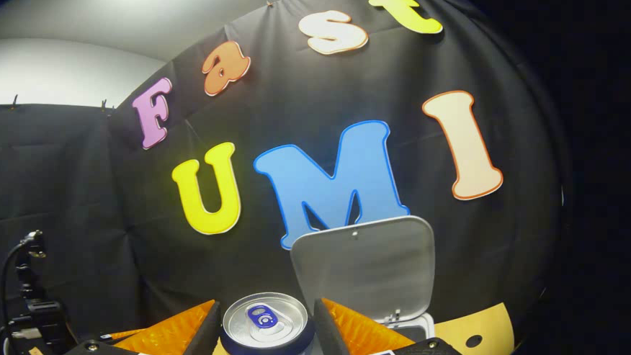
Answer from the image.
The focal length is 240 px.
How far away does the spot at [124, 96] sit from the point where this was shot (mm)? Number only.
1174
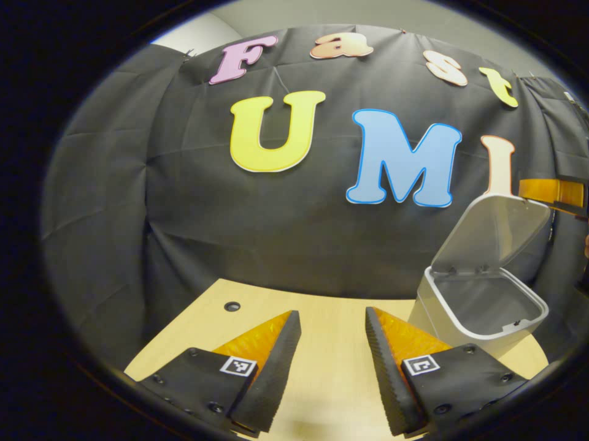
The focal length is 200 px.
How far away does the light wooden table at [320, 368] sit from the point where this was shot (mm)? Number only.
369
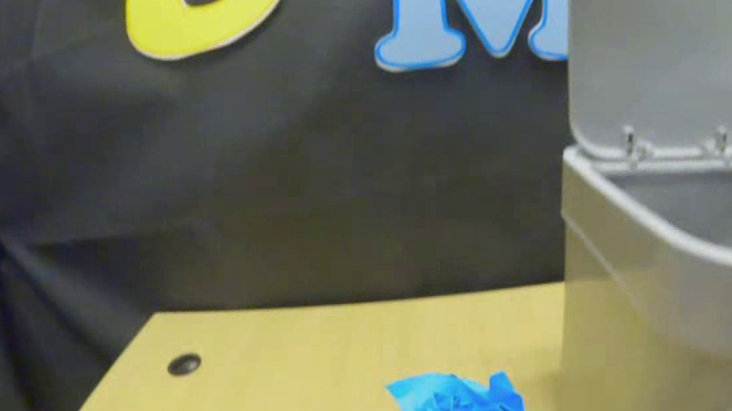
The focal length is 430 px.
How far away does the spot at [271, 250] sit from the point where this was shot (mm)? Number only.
673
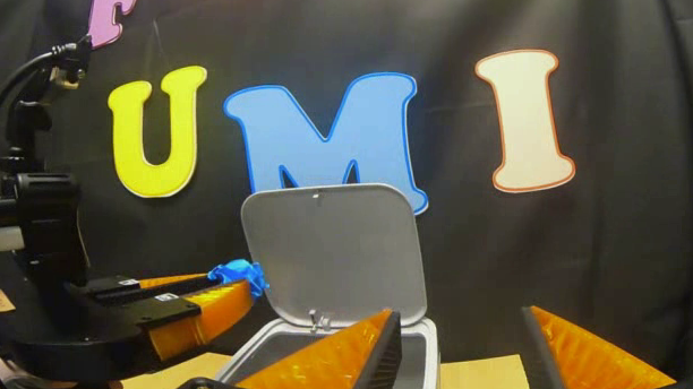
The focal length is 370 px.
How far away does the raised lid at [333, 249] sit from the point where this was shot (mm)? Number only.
398
